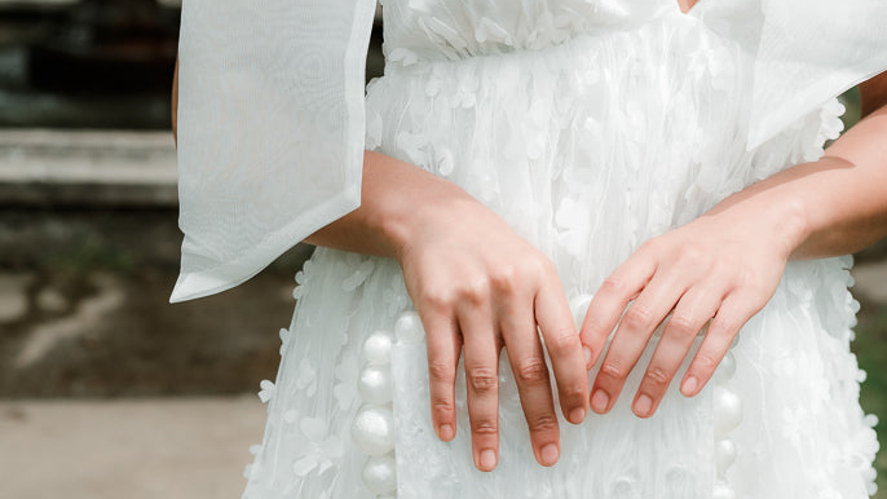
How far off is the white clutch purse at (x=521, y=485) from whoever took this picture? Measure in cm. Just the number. 119.1
